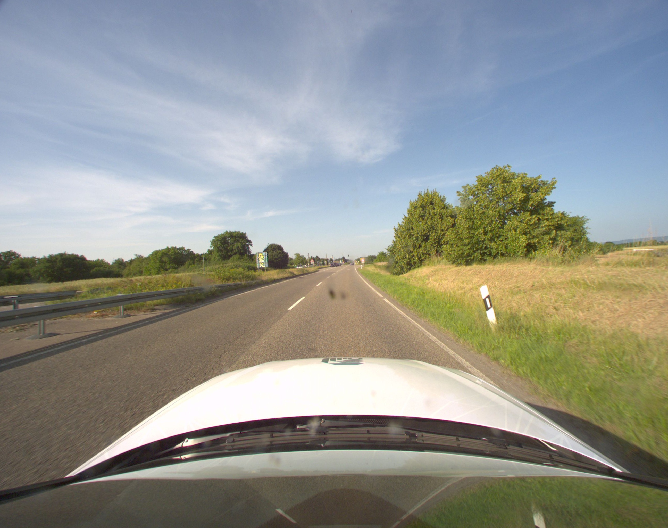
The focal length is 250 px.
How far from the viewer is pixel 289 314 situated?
7.45 metres

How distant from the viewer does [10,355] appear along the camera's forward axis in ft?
14.3

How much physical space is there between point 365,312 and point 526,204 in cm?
1074

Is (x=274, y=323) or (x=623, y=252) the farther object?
(x=623, y=252)

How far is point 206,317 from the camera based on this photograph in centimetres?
733

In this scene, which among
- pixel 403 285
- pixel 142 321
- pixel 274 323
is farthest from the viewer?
pixel 403 285

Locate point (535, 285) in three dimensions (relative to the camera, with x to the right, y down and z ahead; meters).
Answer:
(5.34, 0.60, 6.79)

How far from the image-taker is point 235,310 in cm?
815

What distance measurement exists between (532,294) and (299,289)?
10.9 metres

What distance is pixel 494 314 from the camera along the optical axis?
4951 millimetres

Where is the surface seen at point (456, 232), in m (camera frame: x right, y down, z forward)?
(6.70, -1.68, 14.24)

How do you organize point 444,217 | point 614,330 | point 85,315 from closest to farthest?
point 614,330 → point 85,315 → point 444,217

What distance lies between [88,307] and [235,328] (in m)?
3.95

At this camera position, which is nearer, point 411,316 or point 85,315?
point 411,316

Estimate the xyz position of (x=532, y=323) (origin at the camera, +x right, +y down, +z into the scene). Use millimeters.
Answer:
(3785, 1171, 4876)

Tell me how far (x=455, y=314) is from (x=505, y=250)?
25.8ft

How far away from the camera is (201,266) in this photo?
251 ft

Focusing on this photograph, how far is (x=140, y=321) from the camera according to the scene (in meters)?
6.97

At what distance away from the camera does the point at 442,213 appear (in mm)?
24988

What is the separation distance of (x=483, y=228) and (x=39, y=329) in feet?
54.2

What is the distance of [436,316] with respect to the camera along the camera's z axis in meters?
6.30

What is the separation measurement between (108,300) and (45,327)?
1398 millimetres

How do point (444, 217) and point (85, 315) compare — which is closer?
point (85, 315)
